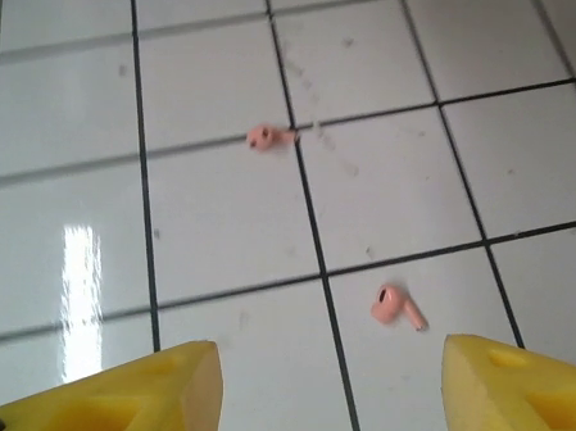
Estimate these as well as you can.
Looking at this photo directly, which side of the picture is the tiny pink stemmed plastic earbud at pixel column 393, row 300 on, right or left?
Right
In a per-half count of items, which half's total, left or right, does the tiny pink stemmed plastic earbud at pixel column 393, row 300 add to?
Right
